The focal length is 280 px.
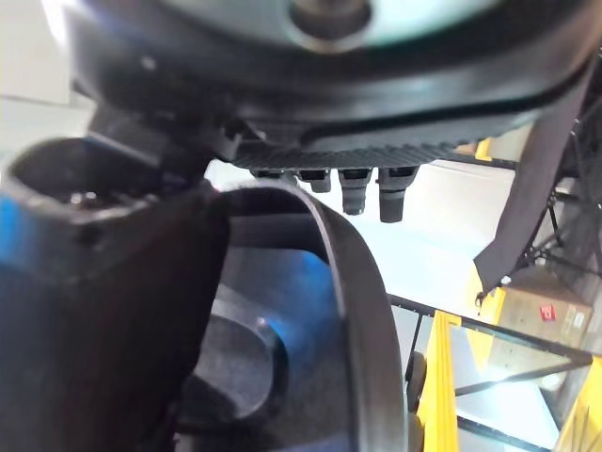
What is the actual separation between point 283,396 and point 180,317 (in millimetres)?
63

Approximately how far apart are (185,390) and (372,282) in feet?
0.288

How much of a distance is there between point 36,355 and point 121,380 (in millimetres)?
16

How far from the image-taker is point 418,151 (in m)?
0.068

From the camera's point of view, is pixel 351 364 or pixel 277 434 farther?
pixel 277 434

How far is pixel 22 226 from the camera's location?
3.7 cm

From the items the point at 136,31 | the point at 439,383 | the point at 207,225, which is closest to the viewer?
the point at 136,31

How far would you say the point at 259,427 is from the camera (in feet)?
0.355

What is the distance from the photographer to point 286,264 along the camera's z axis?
0.096m

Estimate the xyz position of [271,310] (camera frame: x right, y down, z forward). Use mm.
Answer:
(-14, 29, 105)

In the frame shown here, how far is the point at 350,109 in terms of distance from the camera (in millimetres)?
52

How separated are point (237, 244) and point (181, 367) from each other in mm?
41

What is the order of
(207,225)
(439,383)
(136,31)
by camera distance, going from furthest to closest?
1. (439,383)
2. (207,225)
3. (136,31)

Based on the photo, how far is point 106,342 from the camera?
4.8 cm

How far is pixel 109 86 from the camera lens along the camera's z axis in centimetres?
4.6

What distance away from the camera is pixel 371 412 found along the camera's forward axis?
0.075 meters

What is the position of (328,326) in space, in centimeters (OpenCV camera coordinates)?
(0.7, 3.3, 9.9)

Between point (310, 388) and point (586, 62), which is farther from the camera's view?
point (310, 388)

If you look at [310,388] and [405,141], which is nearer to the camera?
[405,141]

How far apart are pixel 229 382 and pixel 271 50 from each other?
11.9cm

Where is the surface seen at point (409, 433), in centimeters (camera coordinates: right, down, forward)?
(24.8, 49.7, 69.9)

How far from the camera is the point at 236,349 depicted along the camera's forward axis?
116 mm
